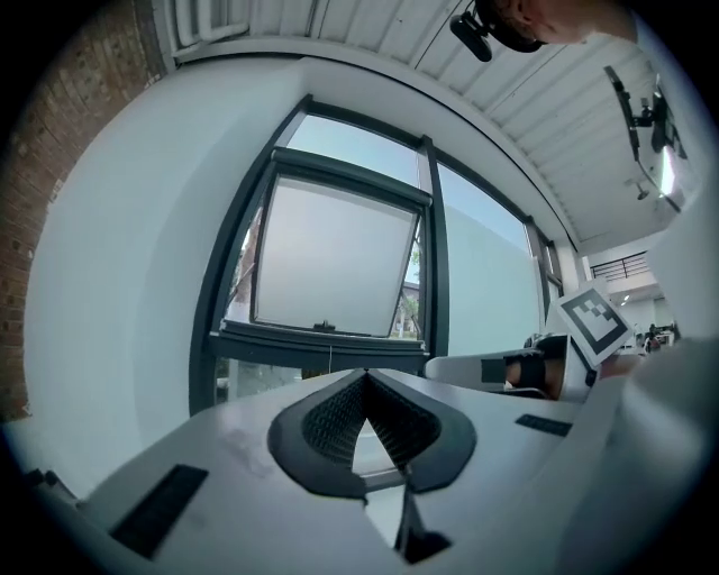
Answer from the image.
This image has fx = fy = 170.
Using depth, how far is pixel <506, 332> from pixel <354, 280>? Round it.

45 inches

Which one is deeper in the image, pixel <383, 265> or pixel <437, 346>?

pixel <383, 265>

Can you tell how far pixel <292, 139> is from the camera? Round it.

31 inches

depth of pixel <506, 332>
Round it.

39 inches

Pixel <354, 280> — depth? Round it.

37 inches

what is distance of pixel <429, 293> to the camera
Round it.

29 inches

